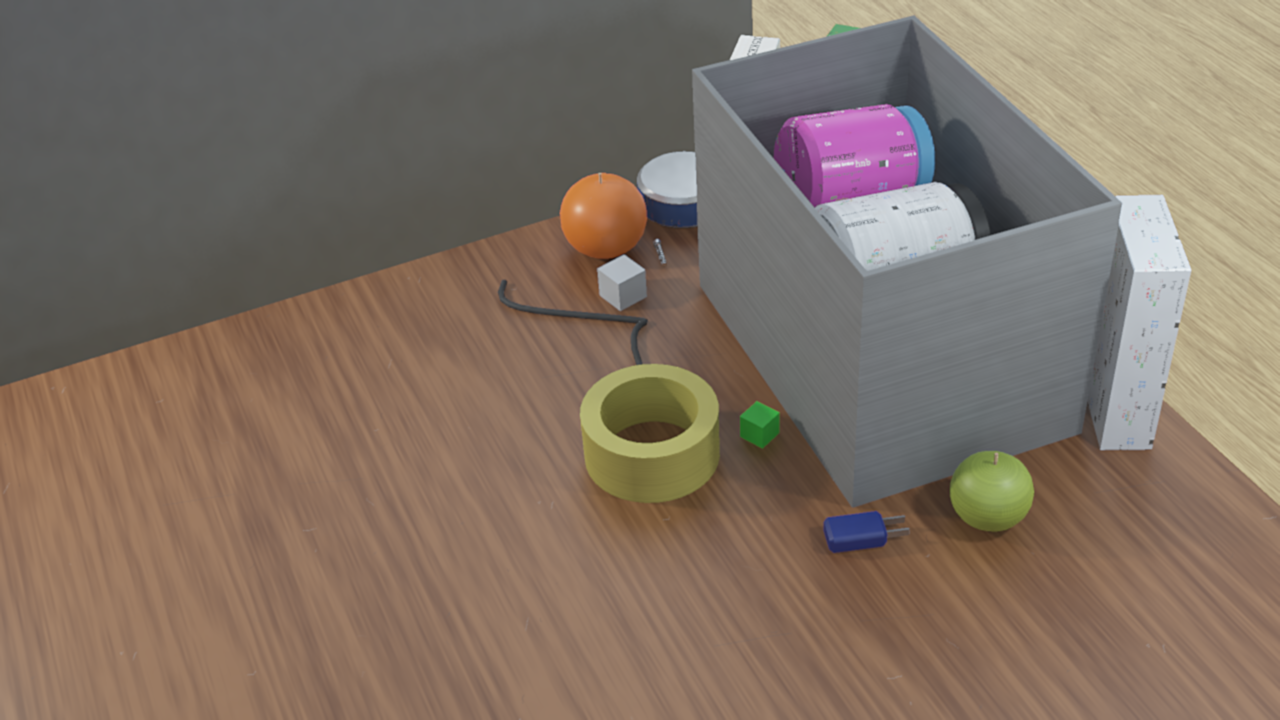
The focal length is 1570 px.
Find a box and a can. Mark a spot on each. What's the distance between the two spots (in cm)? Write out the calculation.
Box: pixel (1138, 325), depth ≈ 113.4 cm
Can: pixel (670, 190), depth ≈ 145.5 cm
Difference in the image plane ≈ 35.8 cm
Depth difference = 145.5 − 113.4 = 32.1 cm
Straight-line distance = √(difference in the image plane² + depth difference²) = √(35.8² + 32.1²) = 48.1 cm
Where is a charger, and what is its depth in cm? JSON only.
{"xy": [860, 531], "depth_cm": 114.4}
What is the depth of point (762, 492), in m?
1.202
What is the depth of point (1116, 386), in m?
1.173
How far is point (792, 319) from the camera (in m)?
1.195
